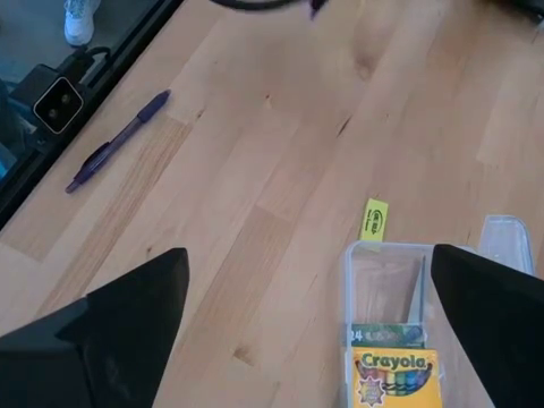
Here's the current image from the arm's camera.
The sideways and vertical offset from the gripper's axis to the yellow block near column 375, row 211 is 9.0 cm right and 8.2 cm down.
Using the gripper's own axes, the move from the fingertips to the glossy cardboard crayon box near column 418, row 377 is 10.3 cm right, 17.5 cm down and 12.6 cm forward.
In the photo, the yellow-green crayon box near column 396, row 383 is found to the right of the gripper.
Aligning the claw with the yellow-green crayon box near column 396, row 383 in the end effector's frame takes 8.4 cm right and 17.8 cm down.
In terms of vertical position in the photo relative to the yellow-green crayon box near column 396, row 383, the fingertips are further up.
